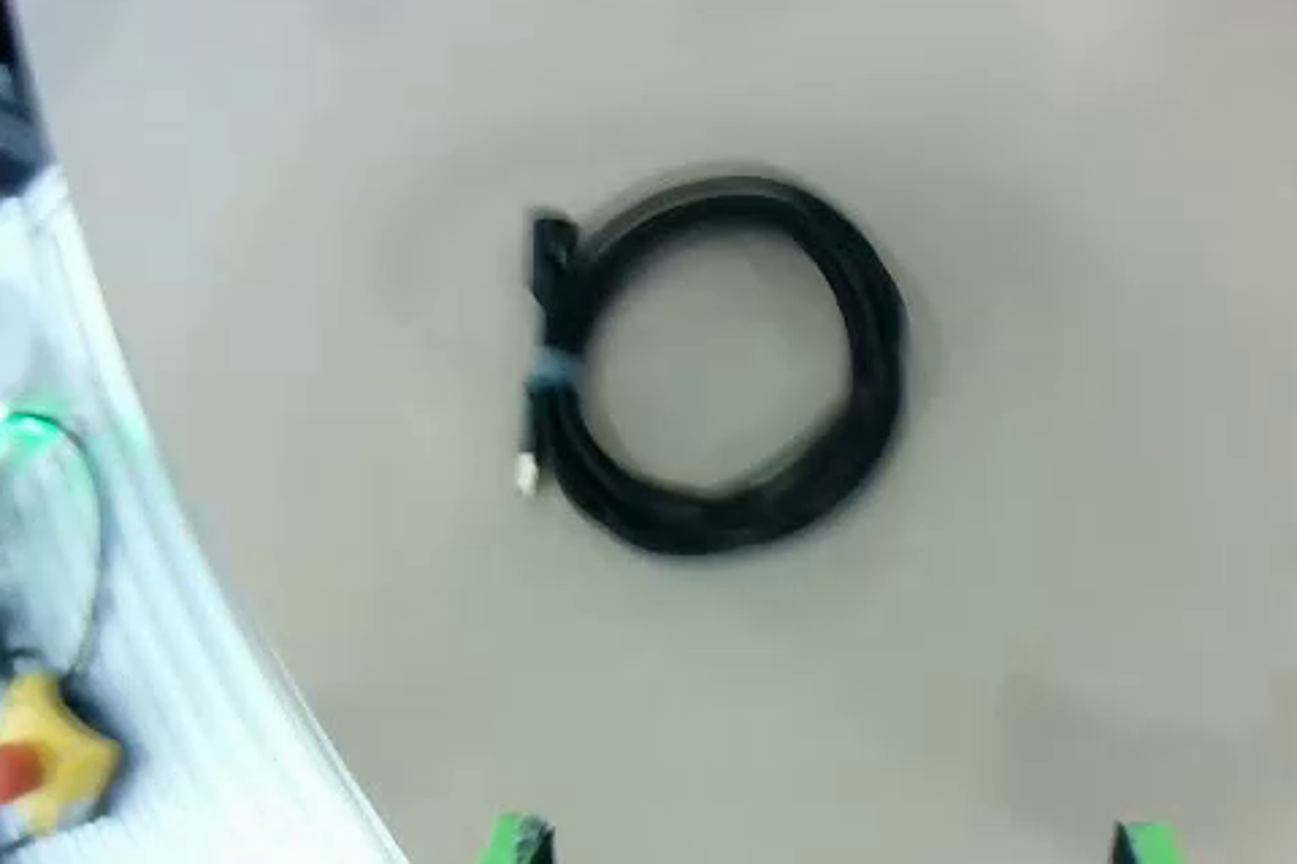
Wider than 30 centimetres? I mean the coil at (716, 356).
no
